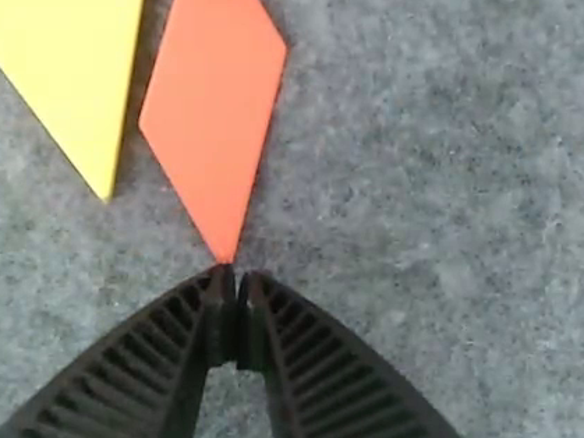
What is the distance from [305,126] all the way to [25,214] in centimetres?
6.2

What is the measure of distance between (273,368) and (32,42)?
78mm

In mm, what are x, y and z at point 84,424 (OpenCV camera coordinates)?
(-28, 27, 85)

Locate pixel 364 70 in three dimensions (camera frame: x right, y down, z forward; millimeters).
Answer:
(17, -34, 143)

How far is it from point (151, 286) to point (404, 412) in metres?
0.063

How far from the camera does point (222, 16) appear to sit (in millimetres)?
131

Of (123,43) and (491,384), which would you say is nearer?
(123,43)

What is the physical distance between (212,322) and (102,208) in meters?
0.037

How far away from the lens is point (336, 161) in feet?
0.465

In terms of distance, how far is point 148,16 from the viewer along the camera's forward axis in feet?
0.435

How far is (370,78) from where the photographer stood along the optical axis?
14.4 centimetres

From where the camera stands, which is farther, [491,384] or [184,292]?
[491,384]

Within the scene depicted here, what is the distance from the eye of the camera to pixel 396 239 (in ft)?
0.474

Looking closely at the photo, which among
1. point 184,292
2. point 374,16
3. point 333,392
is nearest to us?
point 333,392

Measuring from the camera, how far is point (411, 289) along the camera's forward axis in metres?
0.145

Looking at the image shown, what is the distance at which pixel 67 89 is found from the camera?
12.2 cm

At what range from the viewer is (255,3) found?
0.436 feet

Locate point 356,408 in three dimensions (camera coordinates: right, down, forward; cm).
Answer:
(0.9, 2.7, 9.2)

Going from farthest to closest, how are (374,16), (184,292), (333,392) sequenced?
(374,16), (184,292), (333,392)

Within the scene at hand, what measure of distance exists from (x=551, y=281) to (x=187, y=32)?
0.336 feet

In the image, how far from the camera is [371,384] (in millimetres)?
96

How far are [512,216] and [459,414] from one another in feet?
0.157
